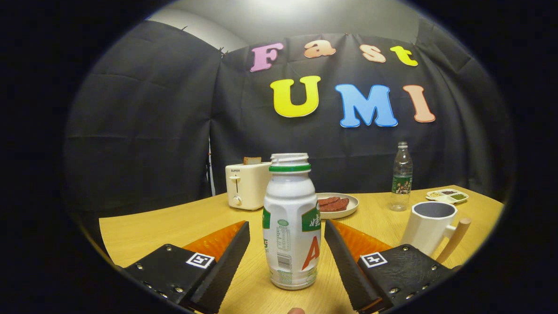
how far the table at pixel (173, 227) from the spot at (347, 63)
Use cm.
119.8cm
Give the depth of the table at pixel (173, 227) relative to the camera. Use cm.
25.7cm
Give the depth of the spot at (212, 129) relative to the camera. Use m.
0.920m
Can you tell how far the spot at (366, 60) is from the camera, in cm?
68.7cm
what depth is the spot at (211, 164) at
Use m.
0.926m
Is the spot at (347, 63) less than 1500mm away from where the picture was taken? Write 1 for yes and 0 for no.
1
